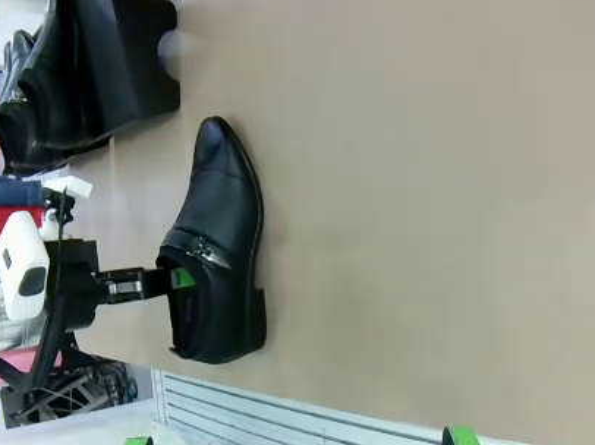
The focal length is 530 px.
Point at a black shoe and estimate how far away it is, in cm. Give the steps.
Pixel: (220, 318)
Opposite edges: (207, 119), (213, 363)
Size in the image = √((213 − 207)² + (363 − 119)²) = 244 px
Actual size ≈ 27.6 cm
Depth = focal length × actual size / size in the image = 530 × 27.6 / 244 = 60.0 cm
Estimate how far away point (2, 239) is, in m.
0.430
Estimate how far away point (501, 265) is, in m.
0.376
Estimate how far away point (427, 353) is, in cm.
43.6
